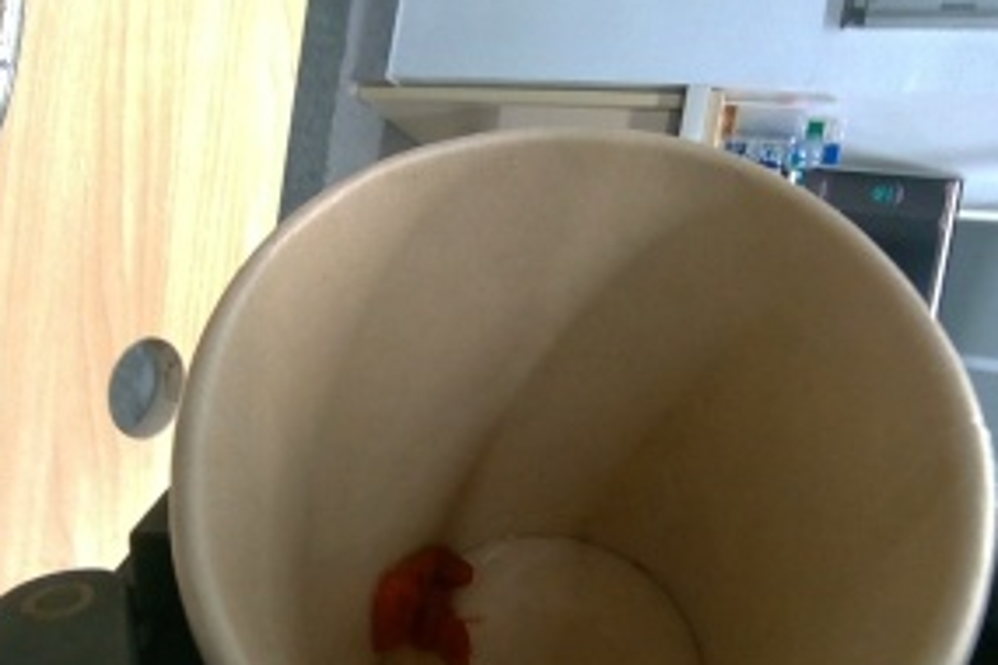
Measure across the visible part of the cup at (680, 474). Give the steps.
True size ≈ 7.4 cm
Edges: (173, 474), (992, 474)
Size in pixels = 992 − 173 = 819 px
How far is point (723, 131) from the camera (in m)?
1.377
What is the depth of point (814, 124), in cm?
134.7
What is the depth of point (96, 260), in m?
0.325
